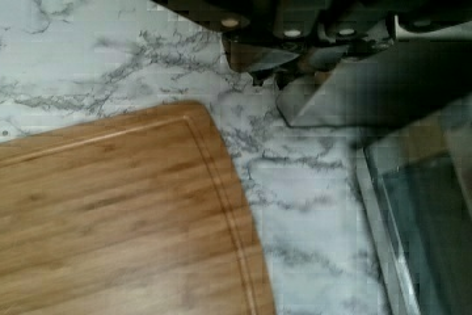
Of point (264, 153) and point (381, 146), point (264, 153) is lower.
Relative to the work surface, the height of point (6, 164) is 0.016 m.
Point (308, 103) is 0.079 m above the work surface.
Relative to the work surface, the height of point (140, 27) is 0.000 m.
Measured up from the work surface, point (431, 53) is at 0.158 m.
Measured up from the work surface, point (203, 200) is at 0.018 m.
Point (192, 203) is 0.018 m above the work surface.
